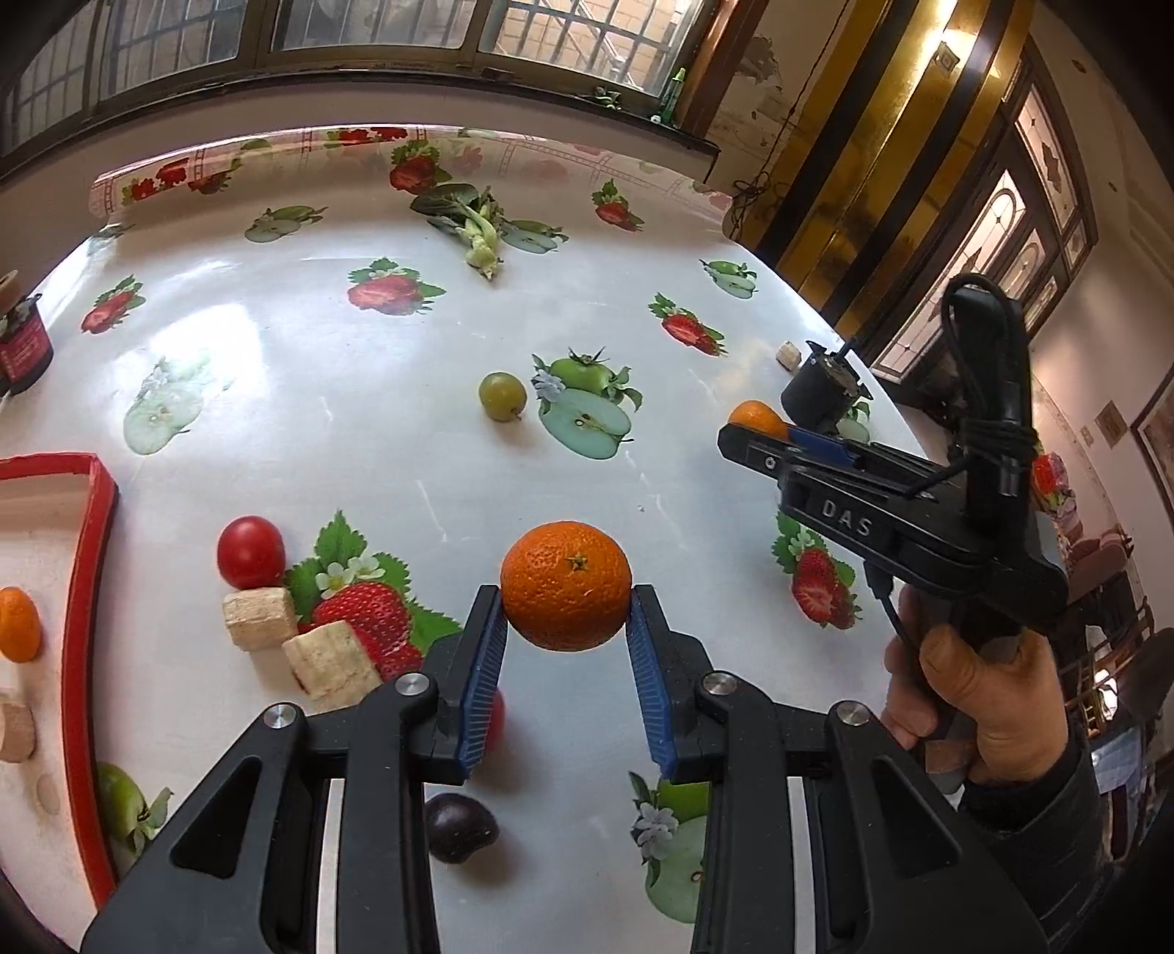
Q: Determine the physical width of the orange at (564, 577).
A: 33 millimeters
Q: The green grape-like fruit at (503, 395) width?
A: 25 millimeters
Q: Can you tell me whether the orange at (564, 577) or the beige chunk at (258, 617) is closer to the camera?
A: the orange
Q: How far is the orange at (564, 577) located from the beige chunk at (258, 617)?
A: 119 millimeters
